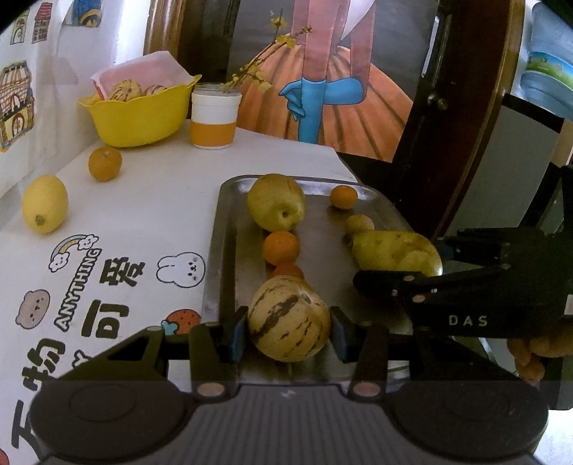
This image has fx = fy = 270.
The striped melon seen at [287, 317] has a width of 4.4 cm.
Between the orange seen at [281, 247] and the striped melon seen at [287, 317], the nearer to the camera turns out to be the striped melon.
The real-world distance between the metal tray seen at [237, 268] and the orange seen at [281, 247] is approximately 3.8 cm.
